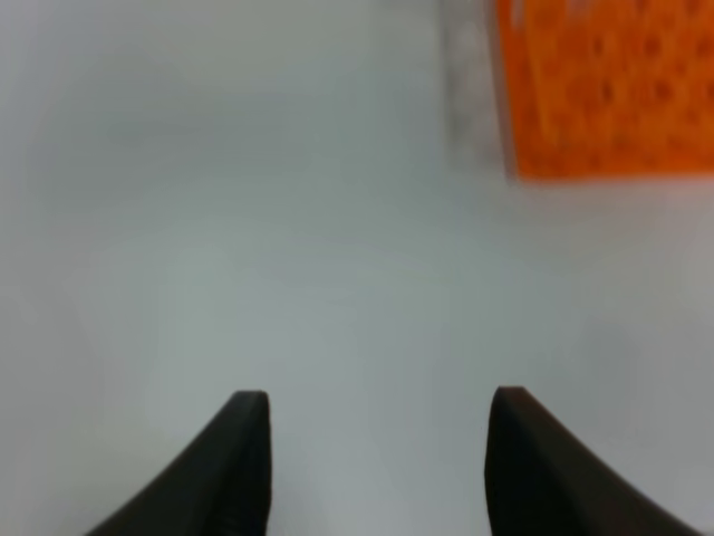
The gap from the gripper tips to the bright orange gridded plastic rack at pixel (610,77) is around 31.9 centimetres.
